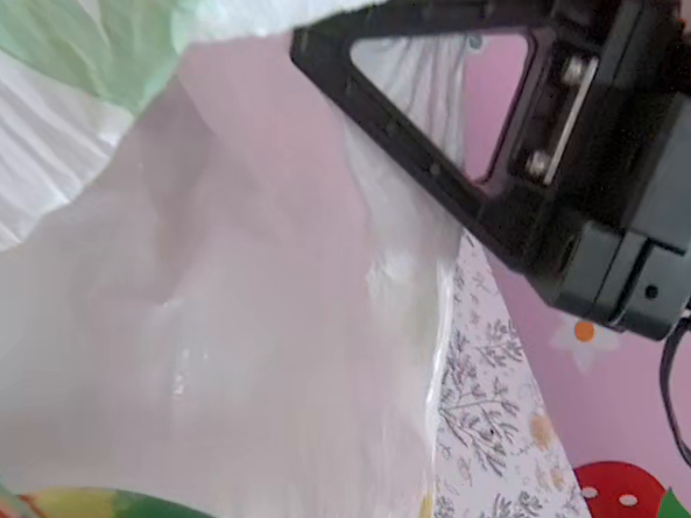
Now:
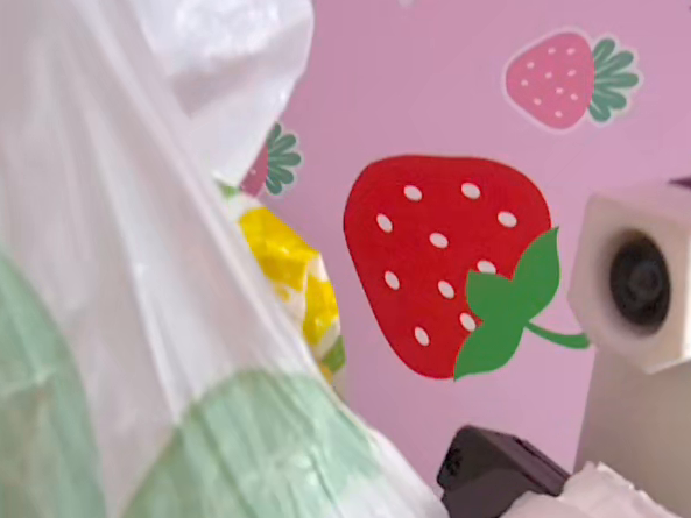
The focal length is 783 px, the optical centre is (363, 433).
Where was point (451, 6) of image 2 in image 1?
out of view
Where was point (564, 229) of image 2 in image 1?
out of view
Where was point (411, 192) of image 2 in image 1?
hidden
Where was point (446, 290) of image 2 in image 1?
hidden
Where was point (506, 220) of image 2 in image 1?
out of view
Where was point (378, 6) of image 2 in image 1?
out of view
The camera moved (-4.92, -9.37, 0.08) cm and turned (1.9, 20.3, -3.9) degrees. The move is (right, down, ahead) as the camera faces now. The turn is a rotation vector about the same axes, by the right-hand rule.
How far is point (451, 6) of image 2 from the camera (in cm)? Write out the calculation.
In image 1: out of view, so can't triangulate
Depth by eye ≈ 60.9 cm
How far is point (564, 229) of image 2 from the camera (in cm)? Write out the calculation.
In image 1: out of view, so can't triangulate
Depth by eye ≈ 61.1 cm
